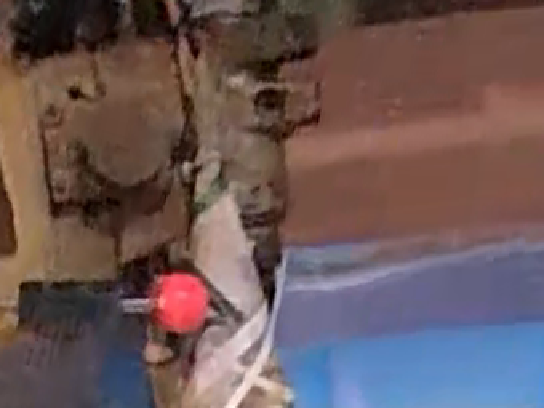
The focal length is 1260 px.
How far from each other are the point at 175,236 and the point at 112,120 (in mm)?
69

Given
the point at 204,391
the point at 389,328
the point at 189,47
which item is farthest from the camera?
the point at 389,328

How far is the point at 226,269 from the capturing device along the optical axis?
2.143 feet

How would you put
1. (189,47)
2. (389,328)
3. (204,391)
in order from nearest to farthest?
(204,391) < (189,47) < (389,328)

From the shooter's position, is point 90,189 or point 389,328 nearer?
point 90,189

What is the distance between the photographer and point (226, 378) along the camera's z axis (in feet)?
2.08

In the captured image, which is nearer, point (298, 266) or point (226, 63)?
point (226, 63)

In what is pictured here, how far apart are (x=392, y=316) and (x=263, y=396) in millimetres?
202

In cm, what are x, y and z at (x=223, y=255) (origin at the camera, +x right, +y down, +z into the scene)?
(-2.5, 2.7, 65.7)

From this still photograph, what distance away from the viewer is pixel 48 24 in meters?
0.77

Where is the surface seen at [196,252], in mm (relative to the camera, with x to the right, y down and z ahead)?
(-40, 25, 658)

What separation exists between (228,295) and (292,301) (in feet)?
0.63

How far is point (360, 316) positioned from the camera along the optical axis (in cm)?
82.1

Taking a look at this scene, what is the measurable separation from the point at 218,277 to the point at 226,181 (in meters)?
0.05

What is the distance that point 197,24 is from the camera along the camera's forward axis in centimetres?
67.0

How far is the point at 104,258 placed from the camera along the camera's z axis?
0.66 meters

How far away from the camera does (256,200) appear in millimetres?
659

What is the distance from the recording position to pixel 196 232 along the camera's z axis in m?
0.66

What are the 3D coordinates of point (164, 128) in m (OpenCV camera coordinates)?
(-0.056, -0.039, 0.657)

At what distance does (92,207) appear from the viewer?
0.66m

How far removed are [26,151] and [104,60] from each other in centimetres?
6.4

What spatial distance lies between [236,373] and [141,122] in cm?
13.9

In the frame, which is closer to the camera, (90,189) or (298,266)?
(90,189)
